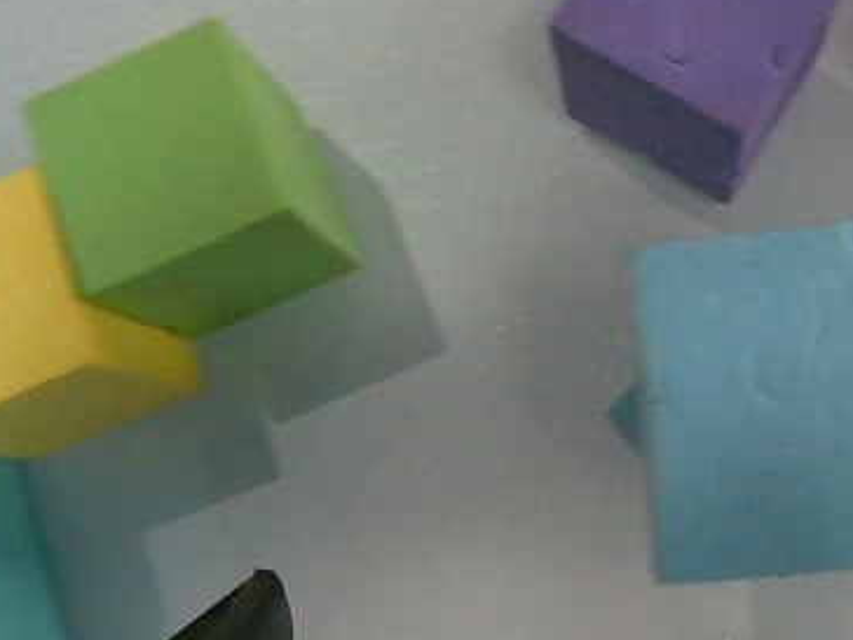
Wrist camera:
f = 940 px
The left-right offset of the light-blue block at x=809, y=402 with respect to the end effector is 0.034 meters right.
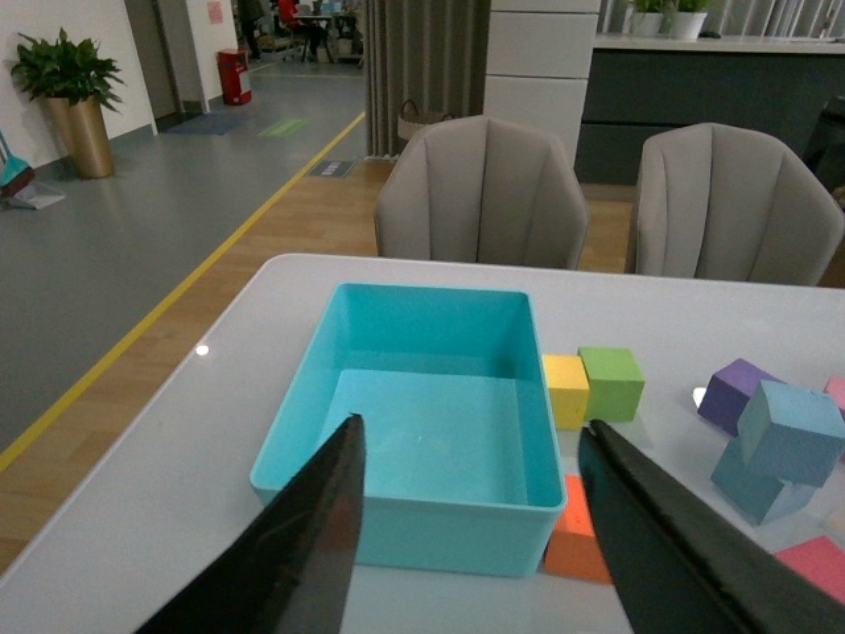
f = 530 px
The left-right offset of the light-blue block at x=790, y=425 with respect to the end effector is 0.295 meters right.
